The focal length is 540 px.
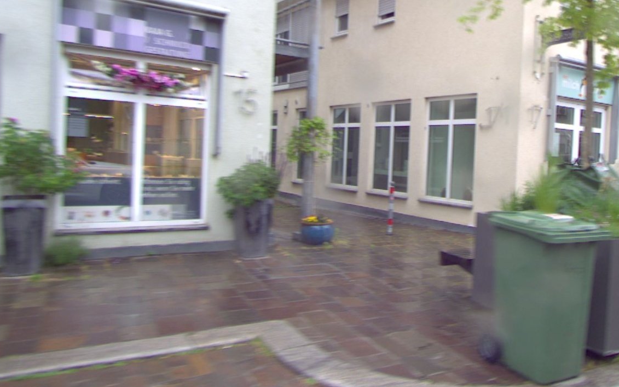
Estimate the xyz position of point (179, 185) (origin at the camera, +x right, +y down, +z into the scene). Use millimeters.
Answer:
(-1660, -112, 7299)

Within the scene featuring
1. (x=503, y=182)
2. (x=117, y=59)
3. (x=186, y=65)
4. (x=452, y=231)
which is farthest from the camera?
(x=452, y=231)

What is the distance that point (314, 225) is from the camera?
26.7ft

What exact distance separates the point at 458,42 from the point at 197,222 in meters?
5.88

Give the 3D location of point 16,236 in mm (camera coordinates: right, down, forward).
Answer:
(-2878, 399, 5836)

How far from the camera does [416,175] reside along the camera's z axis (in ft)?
36.1

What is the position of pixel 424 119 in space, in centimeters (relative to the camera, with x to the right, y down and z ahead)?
(238, -146, 1085)

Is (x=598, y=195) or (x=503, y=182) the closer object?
(x=598, y=195)

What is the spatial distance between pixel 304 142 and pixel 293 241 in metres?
1.46

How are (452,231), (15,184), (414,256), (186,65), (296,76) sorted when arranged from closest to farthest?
(15,184)
(186,65)
(452,231)
(414,256)
(296,76)

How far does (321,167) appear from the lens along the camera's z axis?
14.3m

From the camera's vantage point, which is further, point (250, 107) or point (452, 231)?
point (452, 231)

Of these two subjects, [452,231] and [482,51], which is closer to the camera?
[482,51]

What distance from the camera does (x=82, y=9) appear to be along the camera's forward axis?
6356 mm

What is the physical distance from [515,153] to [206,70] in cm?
520

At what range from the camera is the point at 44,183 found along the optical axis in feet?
19.1

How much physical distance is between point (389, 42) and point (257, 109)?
211 inches

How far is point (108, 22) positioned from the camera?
6480mm

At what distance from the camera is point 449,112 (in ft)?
33.6

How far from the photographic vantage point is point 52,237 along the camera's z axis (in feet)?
21.2

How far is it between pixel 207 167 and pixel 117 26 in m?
1.93

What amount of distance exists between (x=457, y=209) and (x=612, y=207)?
6042mm

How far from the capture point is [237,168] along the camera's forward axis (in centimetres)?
729
